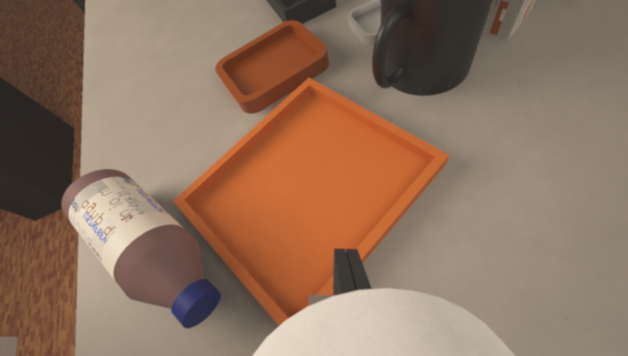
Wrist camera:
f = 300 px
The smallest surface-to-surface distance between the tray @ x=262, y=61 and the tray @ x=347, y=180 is 0.4 inches.
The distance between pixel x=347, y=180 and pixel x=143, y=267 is 6.5 inches.
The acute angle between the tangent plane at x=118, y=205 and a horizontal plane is 27°.
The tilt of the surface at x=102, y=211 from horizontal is 5°.
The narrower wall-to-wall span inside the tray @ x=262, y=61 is 2.7 inches.
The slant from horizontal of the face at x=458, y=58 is 90°.
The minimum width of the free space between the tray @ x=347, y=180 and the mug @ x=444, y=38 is 0.9 inches.
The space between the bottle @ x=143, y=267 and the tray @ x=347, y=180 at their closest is 0.3 inches.
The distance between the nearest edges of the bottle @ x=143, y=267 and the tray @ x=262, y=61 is 4.9 inches.
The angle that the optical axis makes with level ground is 59°.
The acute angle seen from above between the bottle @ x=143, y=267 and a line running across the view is 39°.
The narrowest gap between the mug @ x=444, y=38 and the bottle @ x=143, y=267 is 7.7 inches.
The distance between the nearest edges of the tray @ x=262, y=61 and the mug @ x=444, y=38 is 2.3 inches.
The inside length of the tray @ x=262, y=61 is 3.9 inches.
